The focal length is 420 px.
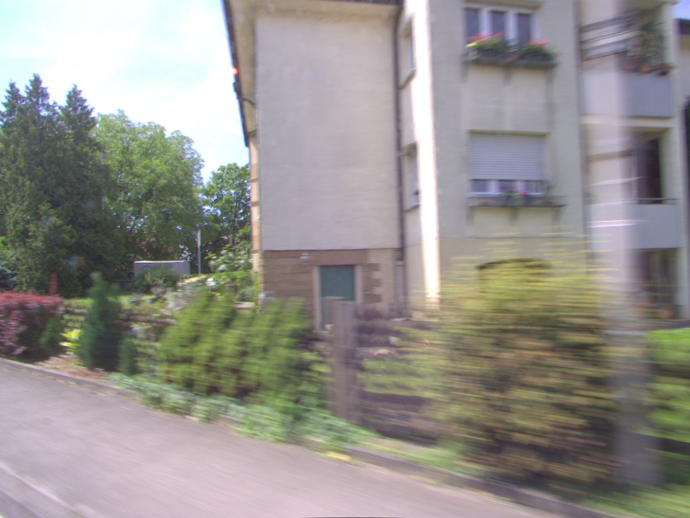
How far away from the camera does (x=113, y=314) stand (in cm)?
558

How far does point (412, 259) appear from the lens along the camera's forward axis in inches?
414

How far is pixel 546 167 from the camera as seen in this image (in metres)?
9.74

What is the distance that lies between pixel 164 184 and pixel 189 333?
3140 cm

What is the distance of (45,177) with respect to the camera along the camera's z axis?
69.2ft

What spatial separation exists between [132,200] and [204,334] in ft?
110

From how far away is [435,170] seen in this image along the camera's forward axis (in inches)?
358

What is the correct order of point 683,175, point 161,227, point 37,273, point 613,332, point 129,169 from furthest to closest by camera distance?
point 129,169, point 161,227, point 37,273, point 683,175, point 613,332

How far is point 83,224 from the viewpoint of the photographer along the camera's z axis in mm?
22730

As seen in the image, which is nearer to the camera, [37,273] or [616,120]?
[616,120]

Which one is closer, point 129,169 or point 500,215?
point 500,215

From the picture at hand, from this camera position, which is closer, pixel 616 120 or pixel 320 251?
pixel 616 120

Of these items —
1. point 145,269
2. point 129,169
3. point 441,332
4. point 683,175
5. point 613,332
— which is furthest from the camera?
point 129,169

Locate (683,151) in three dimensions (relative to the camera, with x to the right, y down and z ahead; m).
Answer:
(8.34, -2.54, 10.35)

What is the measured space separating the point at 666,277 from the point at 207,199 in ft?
122

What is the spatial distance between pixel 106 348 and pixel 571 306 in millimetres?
5378

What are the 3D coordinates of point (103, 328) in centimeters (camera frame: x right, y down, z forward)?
(-312, 86, 550)

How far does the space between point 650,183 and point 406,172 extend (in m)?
7.29

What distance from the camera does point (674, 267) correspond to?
407 inches

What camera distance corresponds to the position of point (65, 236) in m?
20.0

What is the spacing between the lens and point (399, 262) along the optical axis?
1088 centimetres

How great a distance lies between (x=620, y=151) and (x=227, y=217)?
4846cm

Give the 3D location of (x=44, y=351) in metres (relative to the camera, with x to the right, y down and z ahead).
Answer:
(-4.65, 1.37, 6.60)
